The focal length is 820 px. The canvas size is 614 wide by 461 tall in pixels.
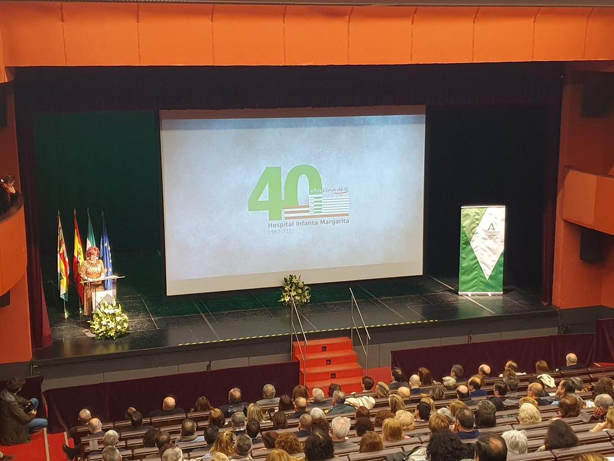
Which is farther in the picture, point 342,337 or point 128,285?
point 128,285

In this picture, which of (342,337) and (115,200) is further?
(115,200)

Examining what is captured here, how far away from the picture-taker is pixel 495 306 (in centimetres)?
1534

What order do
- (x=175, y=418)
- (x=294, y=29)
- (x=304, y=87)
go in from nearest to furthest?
(x=175, y=418)
(x=294, y=29)
(x=304, y=87)

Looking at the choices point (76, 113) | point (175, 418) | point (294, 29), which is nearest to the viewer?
point (175, 418)

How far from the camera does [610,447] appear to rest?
611 centimetres

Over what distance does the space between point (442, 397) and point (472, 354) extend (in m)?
3.87

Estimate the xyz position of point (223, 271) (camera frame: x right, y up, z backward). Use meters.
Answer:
(-1.54, -0.75, -15.09)

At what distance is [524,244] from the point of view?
55.2ft

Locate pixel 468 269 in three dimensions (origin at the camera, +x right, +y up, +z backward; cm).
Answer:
(315, -76, -1589)

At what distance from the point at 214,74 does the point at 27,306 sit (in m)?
4.82

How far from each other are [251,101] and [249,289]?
3.59m

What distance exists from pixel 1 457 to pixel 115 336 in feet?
10.7

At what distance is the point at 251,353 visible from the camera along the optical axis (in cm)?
1356

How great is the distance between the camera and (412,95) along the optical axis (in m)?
14.6

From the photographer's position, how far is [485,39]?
42.3 feet

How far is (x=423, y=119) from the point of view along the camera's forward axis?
1566 centimetres

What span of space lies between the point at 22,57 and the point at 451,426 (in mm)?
7470

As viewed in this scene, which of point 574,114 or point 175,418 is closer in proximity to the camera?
point 175,418

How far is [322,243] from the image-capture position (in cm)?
1550

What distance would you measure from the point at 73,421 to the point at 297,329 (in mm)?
4029

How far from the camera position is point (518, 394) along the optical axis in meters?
9.80

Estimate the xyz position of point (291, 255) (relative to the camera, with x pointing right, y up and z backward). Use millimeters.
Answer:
(-300, -476, -15393)
